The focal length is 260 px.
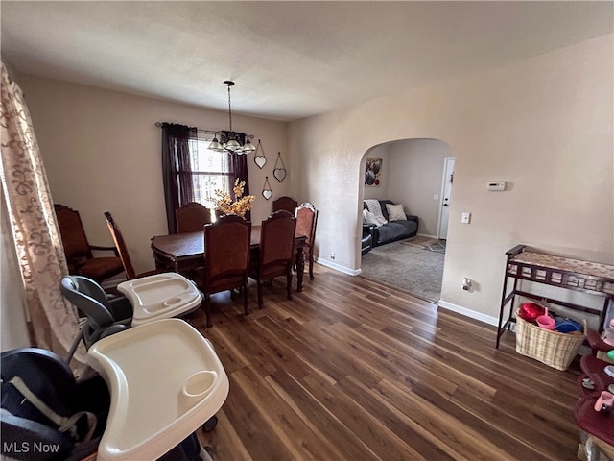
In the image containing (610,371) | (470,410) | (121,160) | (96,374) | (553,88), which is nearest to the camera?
(96,374)

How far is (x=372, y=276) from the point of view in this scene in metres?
4.02

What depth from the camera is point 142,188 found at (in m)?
3.60

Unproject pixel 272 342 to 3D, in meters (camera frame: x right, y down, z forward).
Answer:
(-0.31, 1.01, 2.38)

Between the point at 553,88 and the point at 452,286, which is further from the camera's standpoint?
the point at 452,286

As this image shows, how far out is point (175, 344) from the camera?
111 cm

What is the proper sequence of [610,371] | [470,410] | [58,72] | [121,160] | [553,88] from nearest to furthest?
[610,371], [470,410], [553,88], [58,72], [121,160]

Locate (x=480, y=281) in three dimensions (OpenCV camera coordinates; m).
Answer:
(1.81, 0.54, 2.74)

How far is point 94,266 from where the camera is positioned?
2.87m

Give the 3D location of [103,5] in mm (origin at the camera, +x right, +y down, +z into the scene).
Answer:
(-1248, -1377, 1604)

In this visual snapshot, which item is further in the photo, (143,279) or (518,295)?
(518,295)

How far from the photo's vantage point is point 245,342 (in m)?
2.38

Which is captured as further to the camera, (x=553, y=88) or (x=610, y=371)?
(x=553, y=88)

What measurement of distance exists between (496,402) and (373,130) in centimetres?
307

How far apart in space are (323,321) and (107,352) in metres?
2.00

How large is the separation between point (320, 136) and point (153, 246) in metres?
2.94

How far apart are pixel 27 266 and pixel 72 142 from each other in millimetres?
1992

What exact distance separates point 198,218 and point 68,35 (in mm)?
2130

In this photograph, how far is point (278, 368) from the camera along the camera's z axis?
6.73 feet

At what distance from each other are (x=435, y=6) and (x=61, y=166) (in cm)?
396

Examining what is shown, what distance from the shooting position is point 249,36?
198 cm

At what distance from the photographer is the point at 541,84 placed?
2201 mm

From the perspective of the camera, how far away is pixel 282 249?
119 inches
